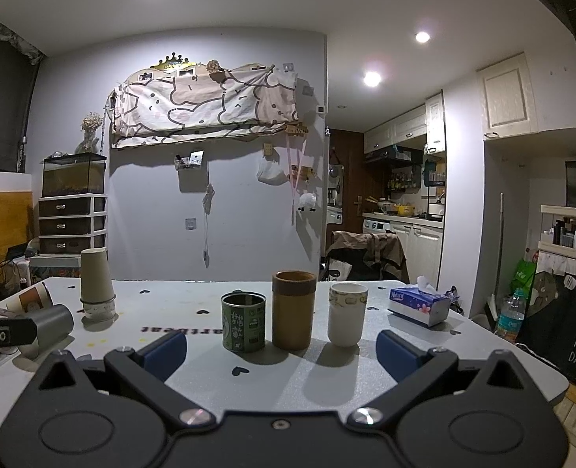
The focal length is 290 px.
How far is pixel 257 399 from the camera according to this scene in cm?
31.5

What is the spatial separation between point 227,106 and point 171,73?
14.80 inches

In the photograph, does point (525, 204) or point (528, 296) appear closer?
point (528, 296)

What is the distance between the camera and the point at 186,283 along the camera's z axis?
0.79 meters

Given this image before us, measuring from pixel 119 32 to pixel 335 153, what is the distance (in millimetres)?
2854

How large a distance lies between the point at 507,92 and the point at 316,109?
3.807 feet

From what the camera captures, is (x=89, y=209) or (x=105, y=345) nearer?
(x=105, y=345)

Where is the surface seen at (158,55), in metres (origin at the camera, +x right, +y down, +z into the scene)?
(-0.684, -0.974, 1.254)

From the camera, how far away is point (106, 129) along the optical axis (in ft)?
4.13

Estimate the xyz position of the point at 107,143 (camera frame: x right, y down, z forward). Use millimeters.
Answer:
(-931, -492, 1268)

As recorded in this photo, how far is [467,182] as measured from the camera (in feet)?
5.58

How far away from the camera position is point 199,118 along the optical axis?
1.30 metres

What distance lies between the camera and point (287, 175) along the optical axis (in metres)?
1.42

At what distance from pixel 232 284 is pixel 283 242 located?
669mm

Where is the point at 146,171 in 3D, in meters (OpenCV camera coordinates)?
(-0.696, -0.323, 1.321)

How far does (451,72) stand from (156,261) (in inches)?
86.04

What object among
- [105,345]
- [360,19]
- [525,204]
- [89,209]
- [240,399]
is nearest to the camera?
[240,399]

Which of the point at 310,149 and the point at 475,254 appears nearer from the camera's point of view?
the point at 310,149

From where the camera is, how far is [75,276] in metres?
1.03

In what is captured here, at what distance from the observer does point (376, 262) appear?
58.54 inches

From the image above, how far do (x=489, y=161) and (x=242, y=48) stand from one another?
159.5cm

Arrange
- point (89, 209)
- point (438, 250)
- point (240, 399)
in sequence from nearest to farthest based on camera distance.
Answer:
point (240, 399)
point (89, 209)
point (438, 250)

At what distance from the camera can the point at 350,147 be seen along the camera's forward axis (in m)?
3.57
